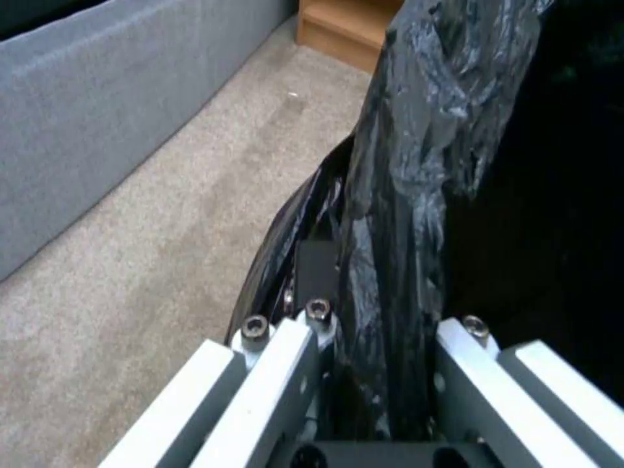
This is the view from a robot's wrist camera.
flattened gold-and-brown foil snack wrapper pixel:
Not found.
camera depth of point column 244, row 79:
72.1 cm.
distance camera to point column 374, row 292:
9.3 cm.
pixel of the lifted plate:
Not found.
